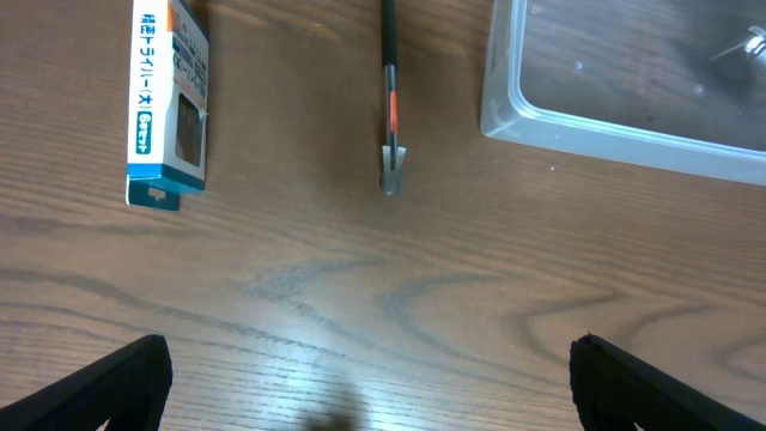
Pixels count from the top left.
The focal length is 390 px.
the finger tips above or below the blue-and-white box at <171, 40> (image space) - Below.
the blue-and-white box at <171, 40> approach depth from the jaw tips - 20cm.
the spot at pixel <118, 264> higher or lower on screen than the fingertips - Higher.
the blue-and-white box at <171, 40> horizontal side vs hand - Left.
